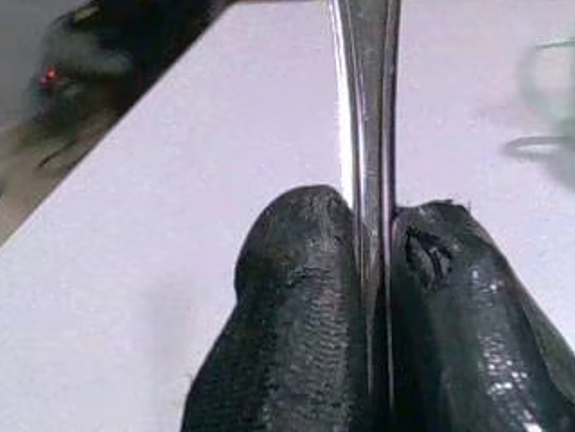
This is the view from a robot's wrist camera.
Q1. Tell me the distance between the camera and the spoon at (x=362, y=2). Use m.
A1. 0.102 m

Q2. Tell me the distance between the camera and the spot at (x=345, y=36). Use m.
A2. 0.102 m

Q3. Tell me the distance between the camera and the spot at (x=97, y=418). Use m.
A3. 0.311 m

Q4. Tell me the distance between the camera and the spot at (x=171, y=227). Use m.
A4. 0.431 m

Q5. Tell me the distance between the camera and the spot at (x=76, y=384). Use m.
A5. 0.329 m

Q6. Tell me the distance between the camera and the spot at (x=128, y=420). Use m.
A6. 0.308 m

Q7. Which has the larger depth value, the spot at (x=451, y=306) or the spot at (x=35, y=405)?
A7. the spot at (x=35, y=405)

